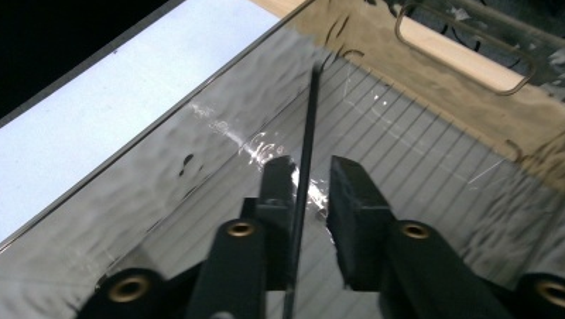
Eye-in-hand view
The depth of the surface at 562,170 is 7.5 inches.
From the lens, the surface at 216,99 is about 6.6 inches away.
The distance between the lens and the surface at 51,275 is 6.0 inches.
